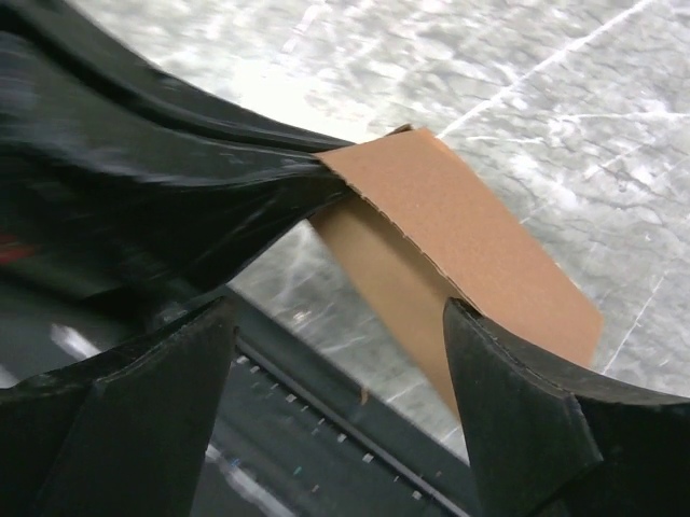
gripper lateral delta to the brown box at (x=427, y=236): 30 mm to the right
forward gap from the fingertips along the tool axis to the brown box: 14 mm
